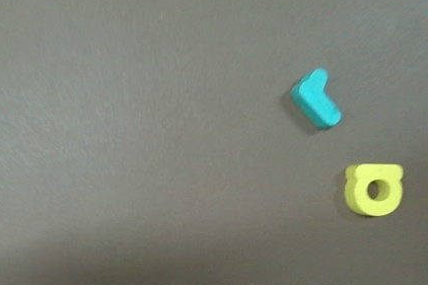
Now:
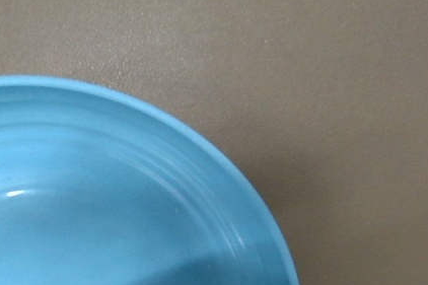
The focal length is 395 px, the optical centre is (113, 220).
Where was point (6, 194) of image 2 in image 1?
out of view
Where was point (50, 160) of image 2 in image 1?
out of view
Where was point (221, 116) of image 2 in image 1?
out of view
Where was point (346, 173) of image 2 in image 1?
out of view
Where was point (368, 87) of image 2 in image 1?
out of view
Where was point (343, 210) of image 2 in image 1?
out of view
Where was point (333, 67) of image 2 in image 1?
out of view
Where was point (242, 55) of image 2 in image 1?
out of view
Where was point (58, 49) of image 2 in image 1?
out of view
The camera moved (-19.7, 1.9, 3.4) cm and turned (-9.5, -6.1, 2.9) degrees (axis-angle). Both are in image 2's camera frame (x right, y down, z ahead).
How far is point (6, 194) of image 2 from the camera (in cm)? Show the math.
Match in image 1: out of view, so can't triangulate
Depth ≈ 15.3 cm
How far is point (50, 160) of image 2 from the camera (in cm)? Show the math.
Match in image 1: out of view, so can't triangulate
Depth ≈ 14.9 cm
